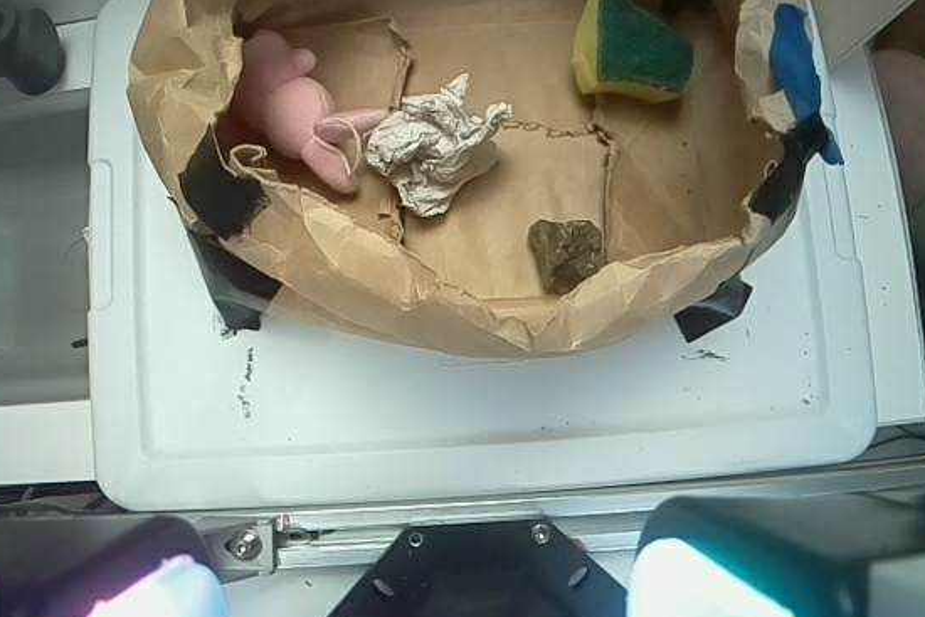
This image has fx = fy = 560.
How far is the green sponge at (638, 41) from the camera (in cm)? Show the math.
Real size ~ 5.6 cm
Endpoints: (576, 33), (691, 48)
Size in pixels = sqrt((691 - 576)**2 + (48 - 33)**2) = 116 px
Distance from the camera = focal length * real size / size in pixels = 560 * 5.6 / 116 = 27.0 cm
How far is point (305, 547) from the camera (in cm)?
28.9
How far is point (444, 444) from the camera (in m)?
0.287
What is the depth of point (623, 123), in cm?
29.1
